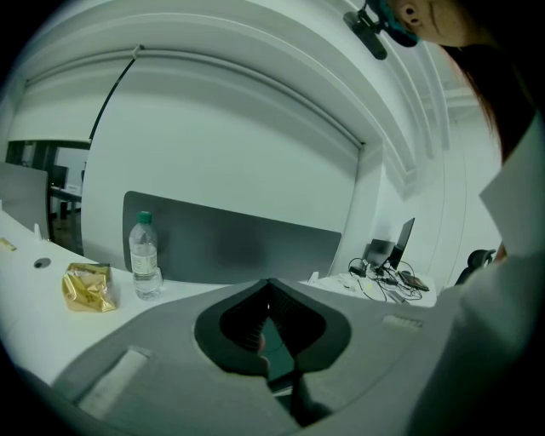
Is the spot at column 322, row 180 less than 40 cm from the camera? no
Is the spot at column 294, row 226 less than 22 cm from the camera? no
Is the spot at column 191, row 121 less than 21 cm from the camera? no
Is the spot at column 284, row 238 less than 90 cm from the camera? yes
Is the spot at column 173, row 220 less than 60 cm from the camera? yes
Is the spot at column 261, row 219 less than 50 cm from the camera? yes
